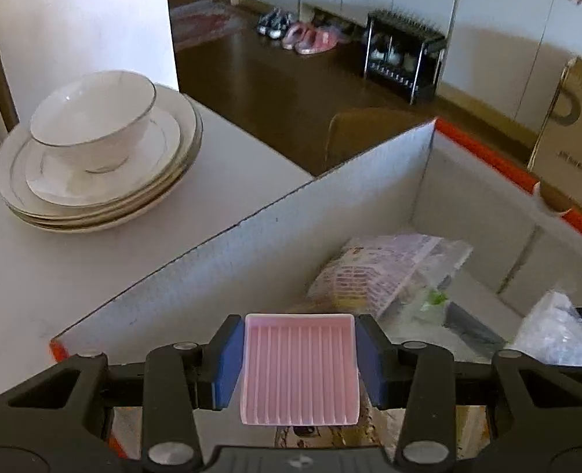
the open cardboard box seen at (211, 265) depth value ... 21 centimetres
point-to-point distance the bowl seen at (92, 123)–the open cardboard box seen at (211, 265) ... 19 centimetres
distance from camera to the bowl seen at (92, 123) ... 32 centimetres
distance camera to the spot at pixel (537, 146) ... 146 centimetres
range to the spot at pixel (274, 136) ... 171 centimetres
the spot at pixel (259, 22) distance from lens ... 239 centimetres
depth reading for the spot at pixel (157, 378) ... 8 centimetres
